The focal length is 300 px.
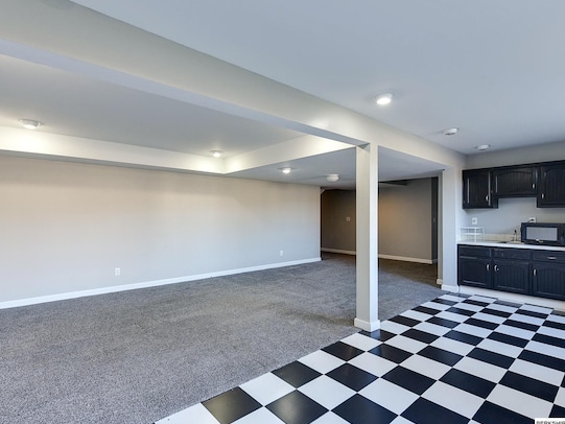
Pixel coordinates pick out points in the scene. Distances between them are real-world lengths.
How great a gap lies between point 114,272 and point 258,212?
3.20 meters

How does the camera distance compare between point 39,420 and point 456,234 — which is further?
point 456,234

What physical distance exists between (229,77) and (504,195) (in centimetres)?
476

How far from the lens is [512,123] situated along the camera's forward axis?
140 inches

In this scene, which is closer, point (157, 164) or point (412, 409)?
point (412, 409)

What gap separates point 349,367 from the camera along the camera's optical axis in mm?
2540

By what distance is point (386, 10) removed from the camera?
1600 mm

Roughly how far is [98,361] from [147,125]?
8.46 ft

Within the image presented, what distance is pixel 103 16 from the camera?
1.59 meters

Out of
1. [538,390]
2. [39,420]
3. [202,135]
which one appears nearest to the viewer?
[39,420]

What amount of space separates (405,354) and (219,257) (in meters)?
4.29

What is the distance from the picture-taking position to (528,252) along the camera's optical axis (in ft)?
14.1

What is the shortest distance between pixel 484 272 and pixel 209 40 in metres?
4.99

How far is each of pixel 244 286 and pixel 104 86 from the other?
3813 mm

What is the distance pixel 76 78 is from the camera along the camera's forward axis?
2351mm

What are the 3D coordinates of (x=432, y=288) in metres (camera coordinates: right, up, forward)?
(2.60, -1.33, 5.22)

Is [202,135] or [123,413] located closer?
[123,413]

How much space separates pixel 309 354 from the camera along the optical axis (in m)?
2.77

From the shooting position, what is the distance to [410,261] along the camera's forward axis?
8.35 metres

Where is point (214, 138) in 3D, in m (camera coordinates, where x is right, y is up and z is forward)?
(-0.95, 1.03, 4.13)

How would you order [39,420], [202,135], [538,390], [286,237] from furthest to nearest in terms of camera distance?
[286,237] → [202,135] → [538,390] → [39,420]

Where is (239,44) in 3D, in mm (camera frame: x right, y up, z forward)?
(-273, 1056, 1877)

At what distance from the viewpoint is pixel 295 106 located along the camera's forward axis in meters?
2.55
